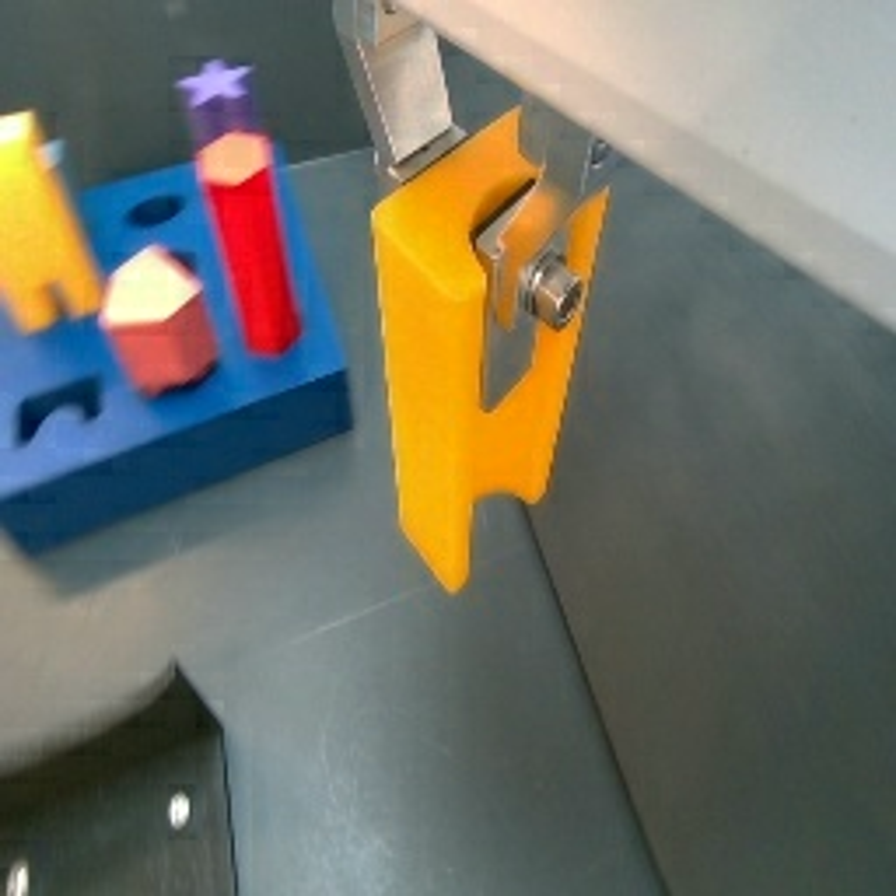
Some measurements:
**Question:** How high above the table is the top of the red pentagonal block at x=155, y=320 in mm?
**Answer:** 100 millimetres

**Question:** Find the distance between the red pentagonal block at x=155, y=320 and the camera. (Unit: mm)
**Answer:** 316 millimetres

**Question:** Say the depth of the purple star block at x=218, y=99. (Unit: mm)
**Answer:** 338 millimetres

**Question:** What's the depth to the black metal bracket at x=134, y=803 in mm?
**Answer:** 284 millimetres

